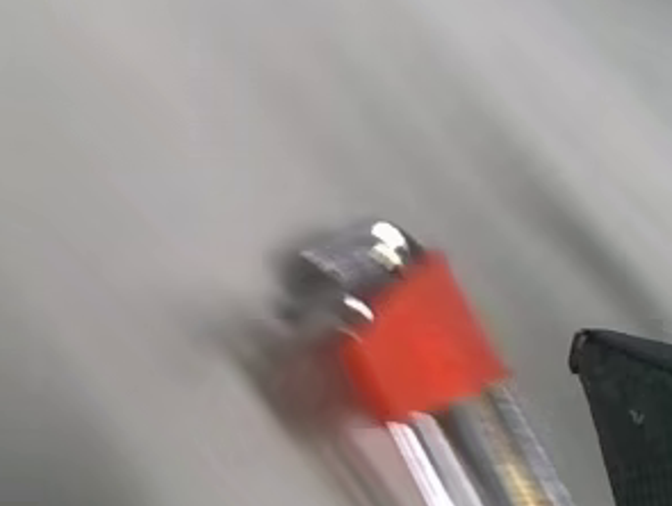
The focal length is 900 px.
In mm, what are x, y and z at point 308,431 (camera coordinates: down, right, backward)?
(32, -5, -159)

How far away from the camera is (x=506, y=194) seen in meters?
0.265

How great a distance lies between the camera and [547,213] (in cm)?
27.8

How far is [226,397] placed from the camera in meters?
0.150

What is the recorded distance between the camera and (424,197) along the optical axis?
232 mm

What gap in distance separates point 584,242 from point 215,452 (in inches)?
6.73

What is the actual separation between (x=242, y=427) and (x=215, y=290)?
1.04 inches

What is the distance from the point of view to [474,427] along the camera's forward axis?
0.172m

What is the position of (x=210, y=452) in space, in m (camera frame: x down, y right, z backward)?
(0.032, -0.020, -0.142)

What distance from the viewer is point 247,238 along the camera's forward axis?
0.176 m

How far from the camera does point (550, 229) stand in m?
0.272

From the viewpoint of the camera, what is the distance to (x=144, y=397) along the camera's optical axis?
13.8 centimetres

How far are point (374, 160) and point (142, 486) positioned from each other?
119 mm

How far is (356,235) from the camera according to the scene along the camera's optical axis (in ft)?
0.653

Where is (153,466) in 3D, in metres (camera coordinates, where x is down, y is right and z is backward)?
(0.032, -0.027, -0.133)

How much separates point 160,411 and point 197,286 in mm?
28
